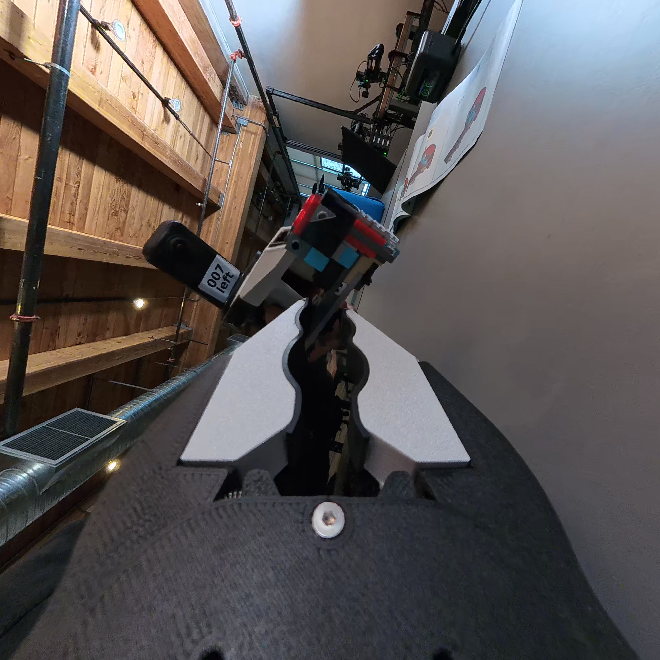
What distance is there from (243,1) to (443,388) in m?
4.543

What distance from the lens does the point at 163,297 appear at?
441.0 centimetres

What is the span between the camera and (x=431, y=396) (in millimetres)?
82

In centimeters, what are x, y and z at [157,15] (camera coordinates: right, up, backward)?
(-168.1, 306.2, -269.4)

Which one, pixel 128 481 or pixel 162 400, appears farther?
pixel 162 400

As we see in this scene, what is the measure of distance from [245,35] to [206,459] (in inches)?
192.32

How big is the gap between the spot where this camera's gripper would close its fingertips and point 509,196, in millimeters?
123

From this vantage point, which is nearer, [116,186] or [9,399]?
[9,399]

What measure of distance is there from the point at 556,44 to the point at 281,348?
0.766 feet

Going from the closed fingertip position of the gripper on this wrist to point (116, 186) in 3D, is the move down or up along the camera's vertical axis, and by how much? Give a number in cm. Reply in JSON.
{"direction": "up", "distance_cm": 154.3}

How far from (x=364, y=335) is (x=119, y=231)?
13.554 ft

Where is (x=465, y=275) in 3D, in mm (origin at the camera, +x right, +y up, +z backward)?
(91, 37, -186)

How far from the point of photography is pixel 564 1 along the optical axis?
16.2cm

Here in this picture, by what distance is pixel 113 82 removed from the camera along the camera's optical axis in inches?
104.28

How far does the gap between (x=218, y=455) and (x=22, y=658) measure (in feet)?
0.115

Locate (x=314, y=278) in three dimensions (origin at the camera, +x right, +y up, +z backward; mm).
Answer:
(-7, 25, -135)

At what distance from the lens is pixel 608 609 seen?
6.4 centimetres

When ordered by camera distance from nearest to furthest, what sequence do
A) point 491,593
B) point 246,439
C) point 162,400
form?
point 491,593, point 246,439, point 162,400

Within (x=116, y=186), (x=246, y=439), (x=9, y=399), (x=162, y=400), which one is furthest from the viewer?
(x=162, y=400)

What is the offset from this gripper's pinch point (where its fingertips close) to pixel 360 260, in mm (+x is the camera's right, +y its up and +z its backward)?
(15, 17, 26)

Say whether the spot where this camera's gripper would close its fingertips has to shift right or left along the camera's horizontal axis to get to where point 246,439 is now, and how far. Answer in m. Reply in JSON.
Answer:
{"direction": "left", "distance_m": 0.019}

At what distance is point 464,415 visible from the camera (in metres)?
0.076

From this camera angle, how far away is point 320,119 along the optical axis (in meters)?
4.336

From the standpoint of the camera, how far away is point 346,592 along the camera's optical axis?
1.67 inches

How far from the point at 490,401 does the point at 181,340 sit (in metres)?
5.341

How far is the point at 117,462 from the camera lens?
13.386ft

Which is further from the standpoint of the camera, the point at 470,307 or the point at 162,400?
the point at 162,400
